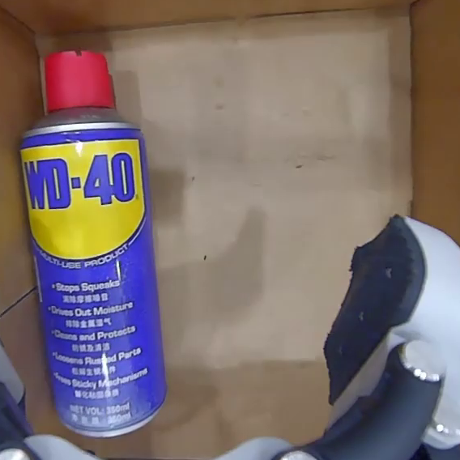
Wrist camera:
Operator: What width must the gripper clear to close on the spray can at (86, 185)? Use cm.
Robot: Approximately 6.0 centimeters.
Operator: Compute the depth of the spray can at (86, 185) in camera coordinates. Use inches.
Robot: The camera is 7.1 inches from the spray can at (86, 185).
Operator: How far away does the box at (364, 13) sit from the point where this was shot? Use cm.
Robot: Maybe 21.5 centimeters.
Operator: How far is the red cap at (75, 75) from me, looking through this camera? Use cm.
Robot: Maybe 18.9 centimeters.
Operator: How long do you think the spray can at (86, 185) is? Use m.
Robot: Estimated 0.196 meters.
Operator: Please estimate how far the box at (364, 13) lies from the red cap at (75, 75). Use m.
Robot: Best guess: 0.168 meters.
